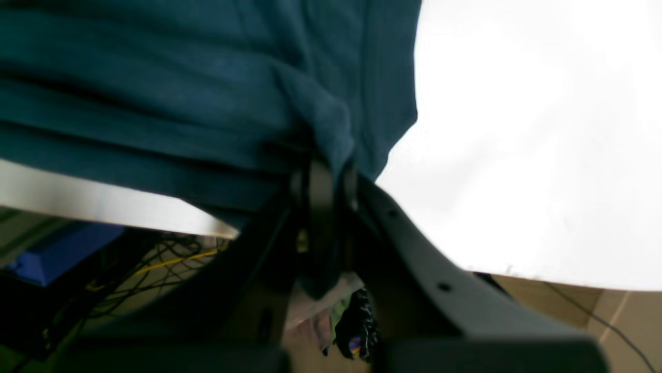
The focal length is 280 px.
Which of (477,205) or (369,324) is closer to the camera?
(477,205)

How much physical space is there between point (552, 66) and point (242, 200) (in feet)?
0.597

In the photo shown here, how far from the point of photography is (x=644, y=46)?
157 millimetres

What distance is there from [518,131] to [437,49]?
0.231 feet

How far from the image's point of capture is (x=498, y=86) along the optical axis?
0.157 m

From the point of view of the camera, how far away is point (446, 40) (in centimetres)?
14.7

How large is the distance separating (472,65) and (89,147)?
0.628 ft

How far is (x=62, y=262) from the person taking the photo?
302 mm

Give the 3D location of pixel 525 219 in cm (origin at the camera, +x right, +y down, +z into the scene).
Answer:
(13.0, 2.2, 18.9)

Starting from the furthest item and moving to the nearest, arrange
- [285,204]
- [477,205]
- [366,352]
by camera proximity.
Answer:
[366,352] > [477,205] > [285,204]

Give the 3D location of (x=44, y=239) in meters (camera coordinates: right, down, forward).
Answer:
(-0.294, 0.053, 0.285)

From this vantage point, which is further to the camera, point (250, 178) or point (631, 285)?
point (631, 285)

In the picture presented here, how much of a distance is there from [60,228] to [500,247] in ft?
1.393

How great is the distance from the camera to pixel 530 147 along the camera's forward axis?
172mm

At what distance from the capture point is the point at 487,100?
159 millimetres

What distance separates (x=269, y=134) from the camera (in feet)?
0.423

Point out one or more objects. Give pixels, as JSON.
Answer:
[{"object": "t-shirt", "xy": [206, 93]}]

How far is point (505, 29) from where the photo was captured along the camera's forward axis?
14.7 centimetres
